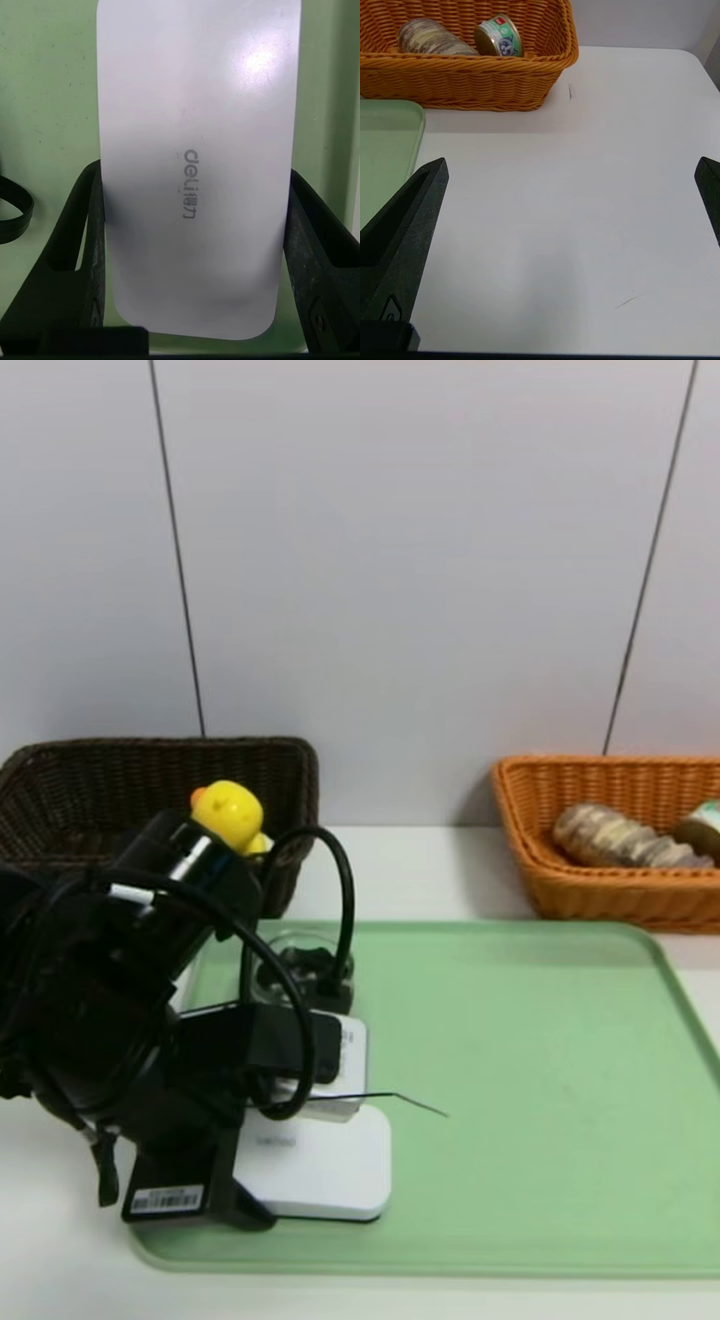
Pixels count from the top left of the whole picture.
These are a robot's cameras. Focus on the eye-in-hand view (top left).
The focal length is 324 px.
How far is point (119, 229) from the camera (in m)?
0.11
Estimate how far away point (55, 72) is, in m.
0.13
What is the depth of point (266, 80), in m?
0.09
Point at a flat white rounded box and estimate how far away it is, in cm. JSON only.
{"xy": [197, 125], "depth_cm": 9.5}
